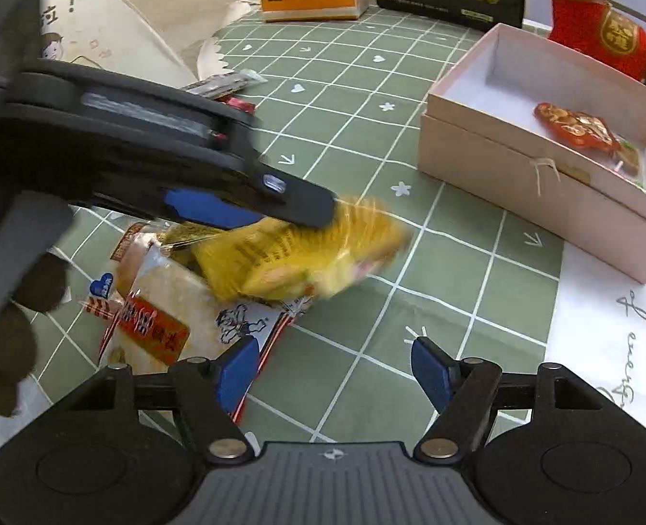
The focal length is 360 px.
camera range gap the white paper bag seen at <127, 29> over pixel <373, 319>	4.4 inches
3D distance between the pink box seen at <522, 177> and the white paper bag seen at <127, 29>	17.3 inches
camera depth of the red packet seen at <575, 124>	9.7 inches
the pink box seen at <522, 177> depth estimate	7.9 inches
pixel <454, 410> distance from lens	2.7 inches
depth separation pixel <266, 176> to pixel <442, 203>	4.7 inches
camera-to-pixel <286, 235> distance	6.3 inches
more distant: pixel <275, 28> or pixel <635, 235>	pixel <275, 28>
